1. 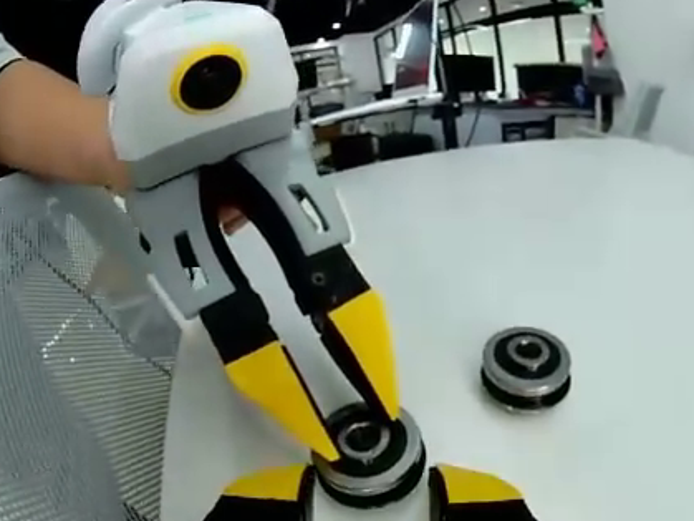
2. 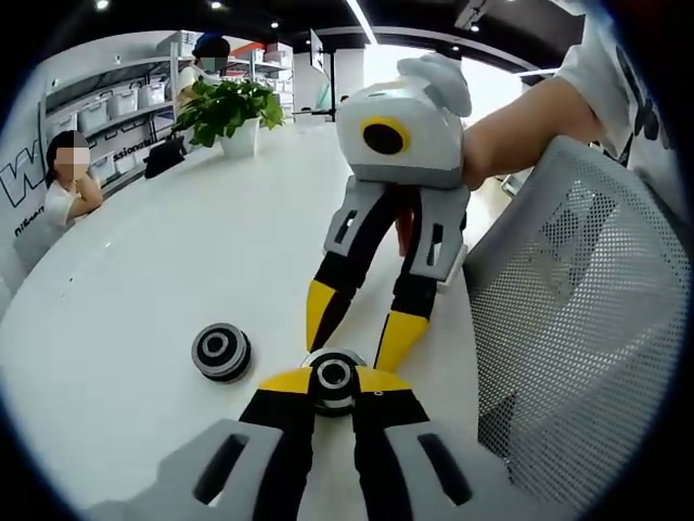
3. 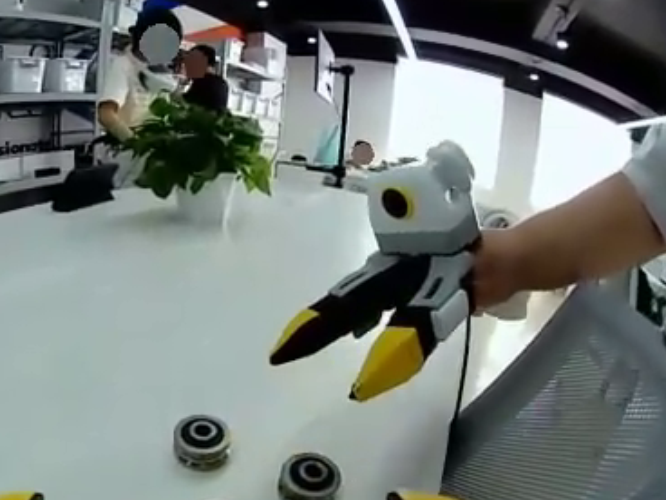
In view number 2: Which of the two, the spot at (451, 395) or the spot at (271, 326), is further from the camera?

Looks like the spot at (271, 326).

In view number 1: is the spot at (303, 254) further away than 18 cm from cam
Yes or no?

no

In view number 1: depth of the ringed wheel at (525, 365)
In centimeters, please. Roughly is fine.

13 cm, roughly.

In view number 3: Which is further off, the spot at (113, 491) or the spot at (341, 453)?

Probably the spot at (341, 453).

